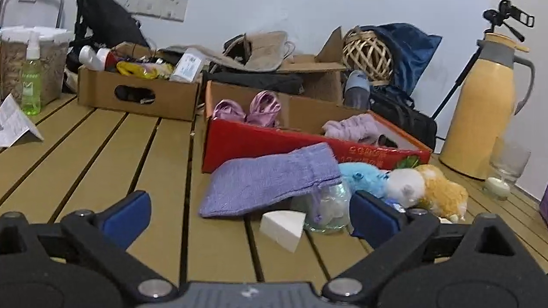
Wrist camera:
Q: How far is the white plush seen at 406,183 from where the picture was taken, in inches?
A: 14.3 inches
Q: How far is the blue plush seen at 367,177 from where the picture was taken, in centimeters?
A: 33.8 centimeters
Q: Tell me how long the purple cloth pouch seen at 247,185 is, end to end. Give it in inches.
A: 5.2 inches
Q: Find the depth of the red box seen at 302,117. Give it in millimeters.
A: 616 millimeters
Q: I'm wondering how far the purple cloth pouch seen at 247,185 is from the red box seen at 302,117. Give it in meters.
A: 0.328 meters
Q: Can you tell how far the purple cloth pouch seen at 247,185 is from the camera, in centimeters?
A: 31.1 centimeters
